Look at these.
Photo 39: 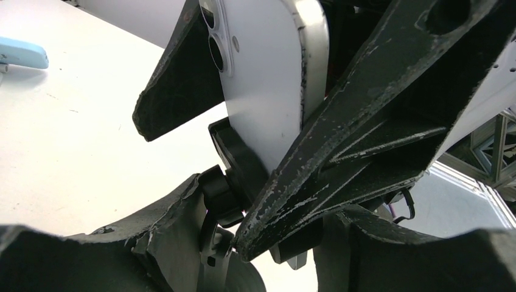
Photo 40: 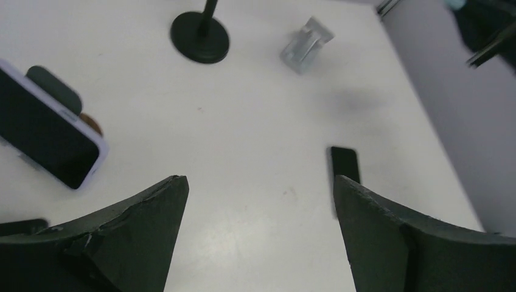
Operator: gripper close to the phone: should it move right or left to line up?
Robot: left
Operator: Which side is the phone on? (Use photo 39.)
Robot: left
